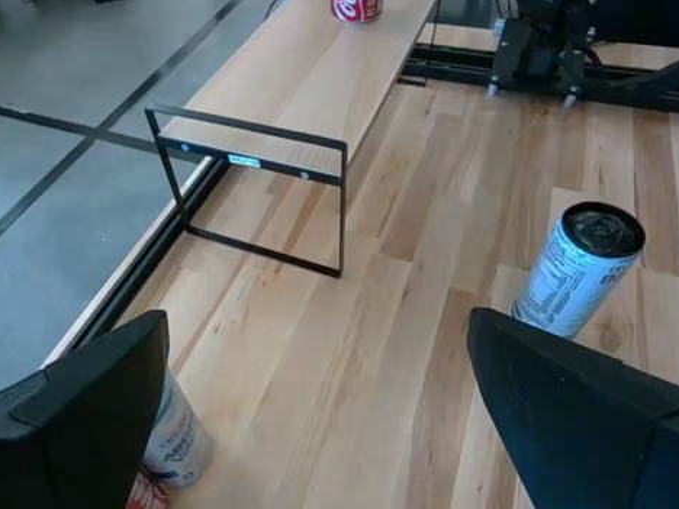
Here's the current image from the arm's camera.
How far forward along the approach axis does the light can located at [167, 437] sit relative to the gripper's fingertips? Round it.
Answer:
About 17 centimetres
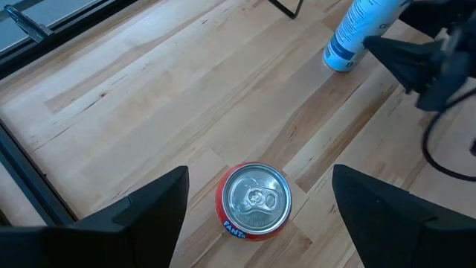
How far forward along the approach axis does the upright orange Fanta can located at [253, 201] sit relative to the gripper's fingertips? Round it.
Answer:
About 6 centimetres
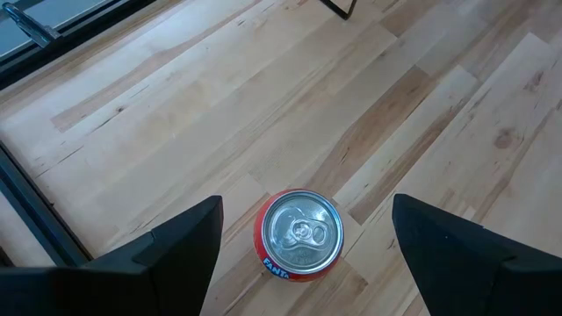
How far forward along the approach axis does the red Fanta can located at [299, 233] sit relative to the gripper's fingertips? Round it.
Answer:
About 6 centimetres
